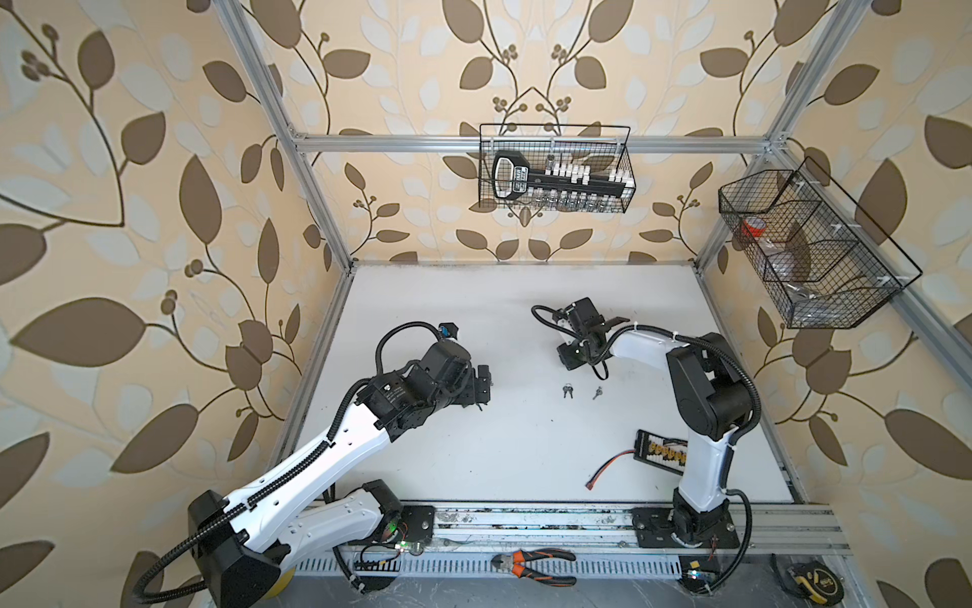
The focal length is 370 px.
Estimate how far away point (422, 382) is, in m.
0.553
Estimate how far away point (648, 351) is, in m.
0.617
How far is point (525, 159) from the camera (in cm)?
84.2
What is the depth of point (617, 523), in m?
0.763
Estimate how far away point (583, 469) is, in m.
0.827
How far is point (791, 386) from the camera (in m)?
0.884
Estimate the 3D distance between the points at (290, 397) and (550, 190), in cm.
85.0
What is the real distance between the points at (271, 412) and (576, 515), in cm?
73.6
